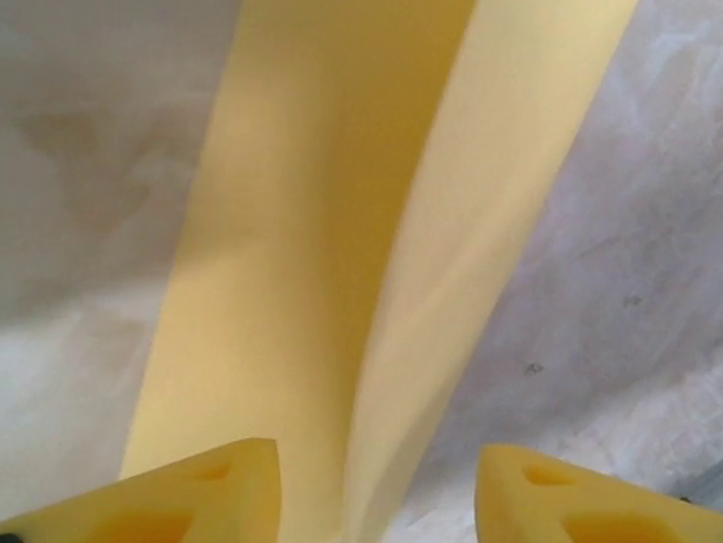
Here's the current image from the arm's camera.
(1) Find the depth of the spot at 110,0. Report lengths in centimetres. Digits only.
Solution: 8.3
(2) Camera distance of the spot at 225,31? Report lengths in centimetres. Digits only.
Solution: 9.4
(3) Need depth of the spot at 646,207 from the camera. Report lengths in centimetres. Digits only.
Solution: 20.6
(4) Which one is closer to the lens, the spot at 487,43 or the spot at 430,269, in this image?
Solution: spot at 487,43
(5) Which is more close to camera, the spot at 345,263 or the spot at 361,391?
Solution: spot at 345,263
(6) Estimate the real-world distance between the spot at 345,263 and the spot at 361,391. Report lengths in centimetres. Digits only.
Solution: 4.1
